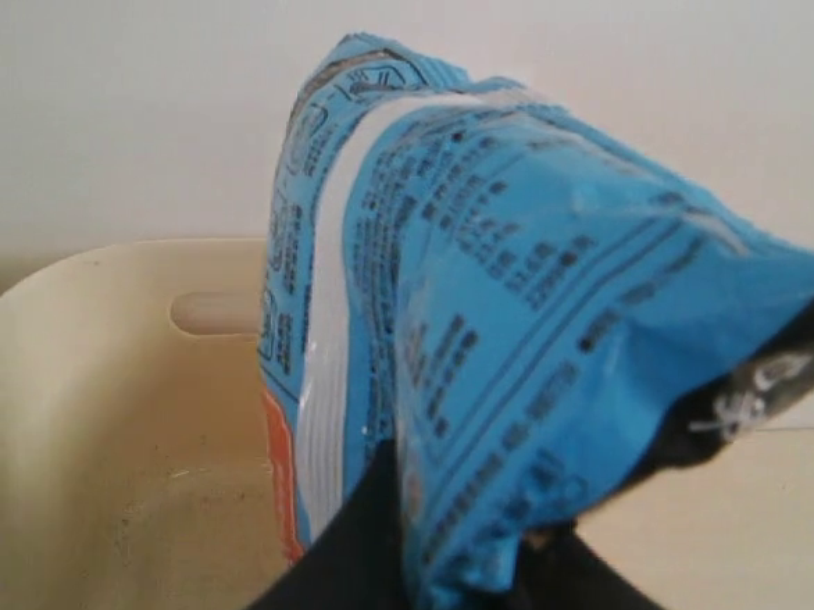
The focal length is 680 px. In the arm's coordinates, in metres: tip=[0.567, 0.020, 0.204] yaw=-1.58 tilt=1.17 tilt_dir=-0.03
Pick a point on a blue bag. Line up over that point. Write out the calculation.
Blue bag: at (528, 320)
Going straight down, the gripper lands at: (439, 486)
Error right in the picture ≈ 0.004 m
Error up in the picture ≈ -0.015 m (measured in the arm's xy plane; from this camera angle, the point appears above the landing spot)
Picture right, in the arm's axes = (cos(yaw), sin(yaw)) = (cos(-1.58), sin(-1.58)) = (-0.009, -1.000)
Picture up, in the arm's axes = (-sin(yaw), cos(yaw)) = (1.000, -0.009)
Move = error right * picture right + error up * picture up = 0.004 * (-0.009, -1.000) + (-0.015) * (1.000, -0.009) = (-0.015, -0.004) m
New position = tip + move = (0.567, 0.020) + (-0.015, -0.004) = (0.552, 0.016) m
Length of the move = sqrt((-0.015)^2 + (-0.004)^2) = 0.016 m
Lined up before moving (within 0.02 m)? 0.016 < 0.02, so yes
